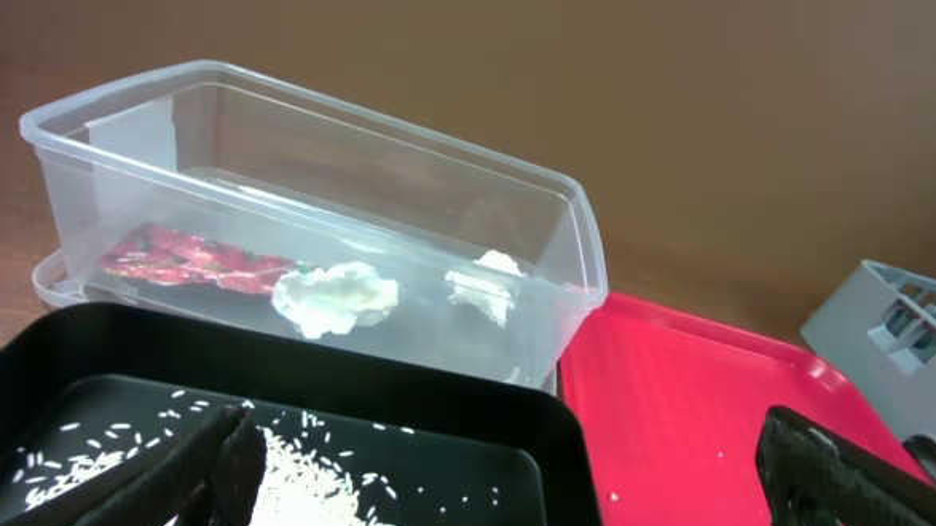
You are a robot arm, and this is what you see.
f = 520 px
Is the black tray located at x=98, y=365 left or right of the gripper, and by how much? Left: 21 centimetres
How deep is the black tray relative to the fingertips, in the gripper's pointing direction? Approximately 13 centimetres
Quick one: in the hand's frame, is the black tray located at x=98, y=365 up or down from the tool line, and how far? Down: 9 centimetres
